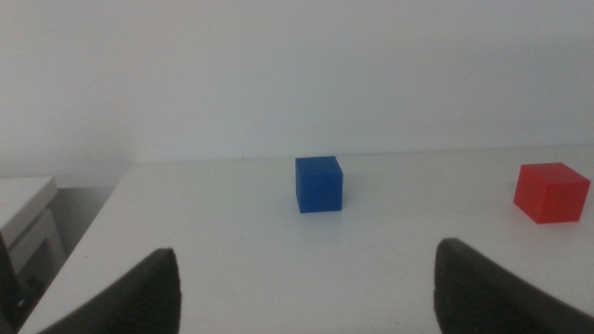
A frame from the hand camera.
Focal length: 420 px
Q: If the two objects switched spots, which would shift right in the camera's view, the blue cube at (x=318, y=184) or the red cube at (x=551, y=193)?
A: the blue cube
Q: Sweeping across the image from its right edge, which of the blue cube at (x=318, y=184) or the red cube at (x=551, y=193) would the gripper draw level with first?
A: the red cube
